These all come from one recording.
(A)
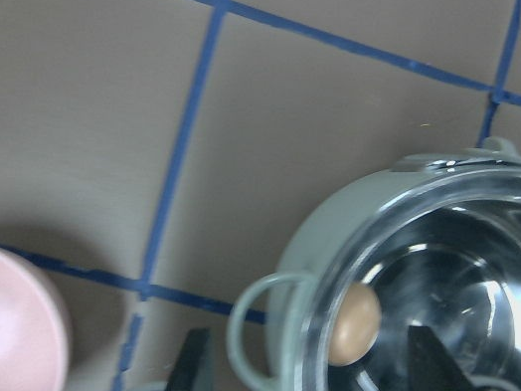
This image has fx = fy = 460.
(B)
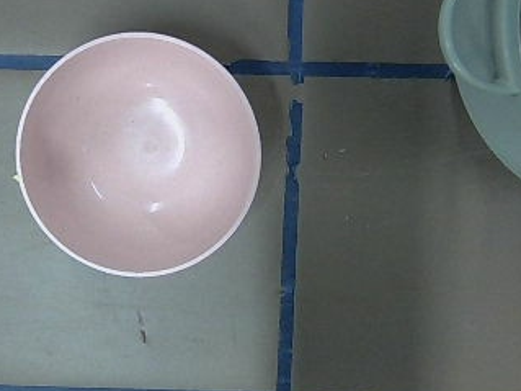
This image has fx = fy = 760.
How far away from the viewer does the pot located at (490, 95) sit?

Its depth is about 44.3 cm.

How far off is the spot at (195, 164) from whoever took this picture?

Around 50.6 cm.

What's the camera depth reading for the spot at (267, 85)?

Maybe 51.2 cm.

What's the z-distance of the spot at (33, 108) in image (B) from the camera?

The depth is 44.8 cm.

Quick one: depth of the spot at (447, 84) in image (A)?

Looks like 41.0 cm.

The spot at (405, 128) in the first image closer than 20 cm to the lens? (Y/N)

N.

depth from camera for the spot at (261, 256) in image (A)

The camera is 40.8 cm from the spot at (261, 256) in image (A).

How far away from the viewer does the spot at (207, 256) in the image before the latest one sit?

Depth: 40.4 cm.

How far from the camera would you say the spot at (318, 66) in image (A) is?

The camera is 40.5 cm from the spot at (318, 66) in image (A).

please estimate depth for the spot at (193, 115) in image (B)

That's 50.0 cm.

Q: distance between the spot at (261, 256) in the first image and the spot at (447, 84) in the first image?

Estimated: 22.9 cm.

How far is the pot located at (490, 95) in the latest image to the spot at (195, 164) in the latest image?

roughly 19.0 cm

